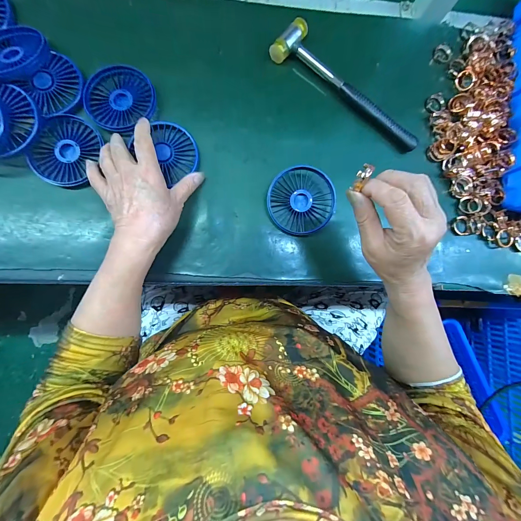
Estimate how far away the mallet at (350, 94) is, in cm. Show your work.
Edges: (288, 25), (407, 152)
True span: about 24.6 cm
Span in pixels = sqrt((407 - 288)^2 + (152 - 25)^2) = 174 px
Focal length: about 260 px
Distance from the camera = focal length * true span / span in pixels = 260 * 24.6 / 174 = 36.8 cm
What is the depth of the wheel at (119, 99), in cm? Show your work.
Edges: (82, 100), (156, 100)
True span: about 9.5 cm
Span in pixels = 156 - 82 = 74 px
Distance from the camera = focal length * true span / span in pixels = 260 * 9.5 / 74 = 33.4 cm
